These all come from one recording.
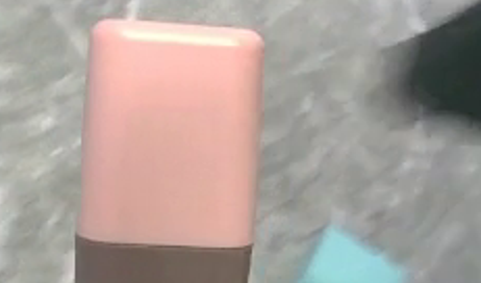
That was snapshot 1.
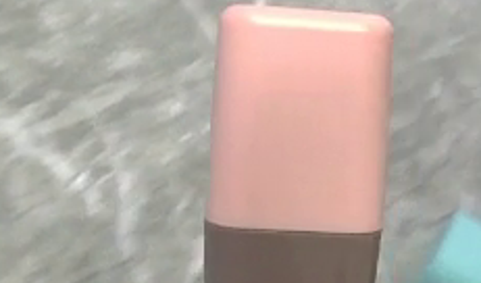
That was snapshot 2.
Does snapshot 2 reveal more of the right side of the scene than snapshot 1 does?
No.

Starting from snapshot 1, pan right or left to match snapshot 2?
Left.

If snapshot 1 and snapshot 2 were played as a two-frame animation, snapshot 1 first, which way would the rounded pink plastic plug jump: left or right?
Right.

